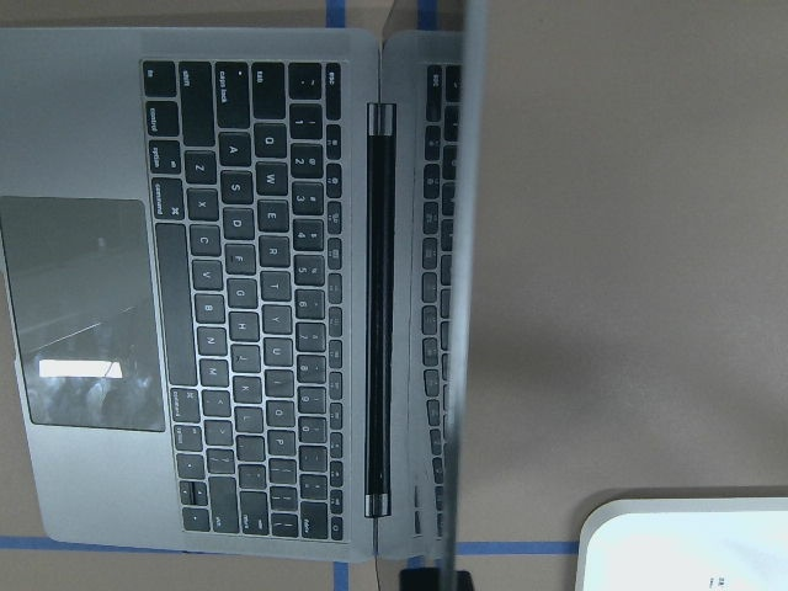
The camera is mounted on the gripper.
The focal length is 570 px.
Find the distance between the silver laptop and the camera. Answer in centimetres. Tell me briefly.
The depth is 30 centimetres.
